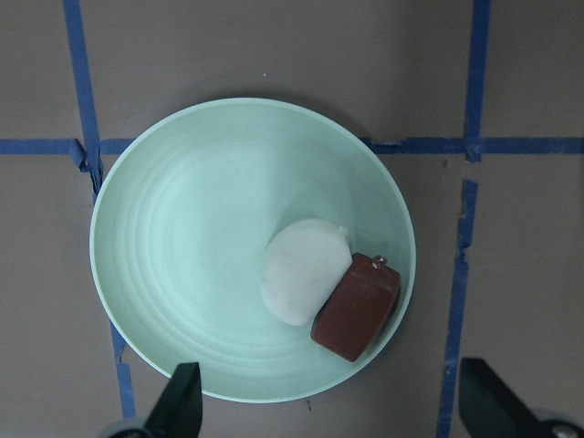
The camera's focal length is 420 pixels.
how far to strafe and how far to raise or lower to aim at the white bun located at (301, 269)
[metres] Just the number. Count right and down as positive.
-0.009, -0.017
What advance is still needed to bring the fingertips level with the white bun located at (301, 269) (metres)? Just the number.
0.098
